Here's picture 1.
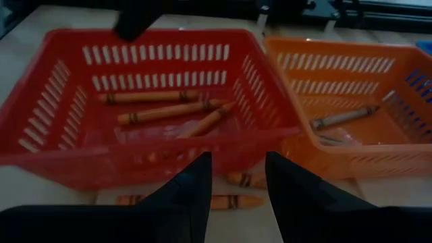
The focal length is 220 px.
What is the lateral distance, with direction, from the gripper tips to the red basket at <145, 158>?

Taken left-right from the claw, the red basket at <145, 158> is located 5.0 cm left.

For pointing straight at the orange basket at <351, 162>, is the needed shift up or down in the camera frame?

The gripper, to aim squarely at the orange basket at <351, 162>, must move in the image down.

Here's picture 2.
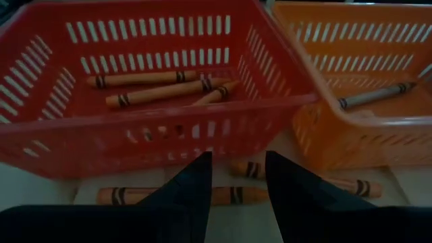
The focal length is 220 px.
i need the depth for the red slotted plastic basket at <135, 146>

In camera coordinates, the red slotted plastic basket at <135, 146> has a depth of 10.2 cm.

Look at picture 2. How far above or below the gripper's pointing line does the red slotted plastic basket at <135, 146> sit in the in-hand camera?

The TCP, moving up or down in the tool frame to center on the red slotted plastic basket at <135, 146>, needs to go 0.9 cm up.

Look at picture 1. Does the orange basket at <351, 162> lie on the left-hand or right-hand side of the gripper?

To center on the orange basket at <351, 162>, the arm must translate right.

